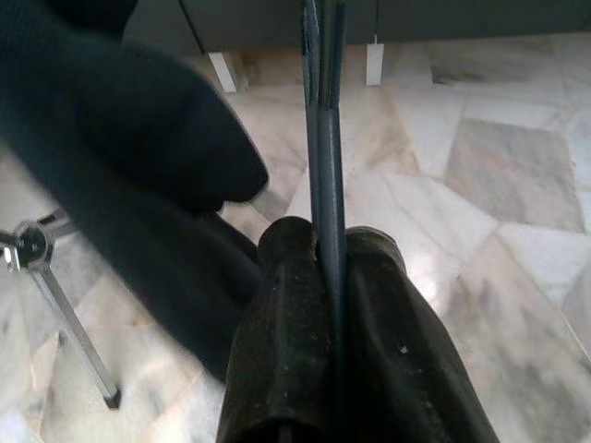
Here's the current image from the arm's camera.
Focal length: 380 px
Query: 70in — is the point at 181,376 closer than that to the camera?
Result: yes
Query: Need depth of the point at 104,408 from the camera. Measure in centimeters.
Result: about 76.1cm
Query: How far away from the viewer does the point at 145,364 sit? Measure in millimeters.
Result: about 786mm
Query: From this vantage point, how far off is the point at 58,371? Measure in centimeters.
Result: about 80.7cm
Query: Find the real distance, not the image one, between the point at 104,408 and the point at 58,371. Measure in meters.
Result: about 0.144m
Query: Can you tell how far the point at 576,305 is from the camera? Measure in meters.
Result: about 0.703m
